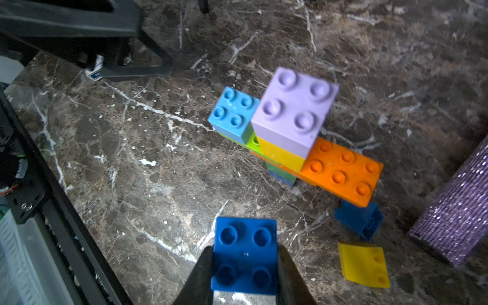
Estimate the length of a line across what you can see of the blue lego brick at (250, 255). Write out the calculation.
Physical size ≈ 3.0 cm
Edges: (213, 253), (276, 257)
Size in pixels = √((276 − 213)² + (257 − 253)²) = 63 px
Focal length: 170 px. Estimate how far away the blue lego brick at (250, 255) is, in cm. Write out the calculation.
Depth = focal length × physical size ÷ size in pixels = 170 × 3.0 ÷ 63 = 8.1 cm
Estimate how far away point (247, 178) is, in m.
0.24
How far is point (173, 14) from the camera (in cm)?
35.4
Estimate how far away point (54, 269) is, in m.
0.27
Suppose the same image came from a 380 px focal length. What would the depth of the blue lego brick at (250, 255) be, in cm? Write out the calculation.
Depth = focal length × physical size ÷ size in pixels = 380 × 3.0 ÷ 63 = 18.1 cm
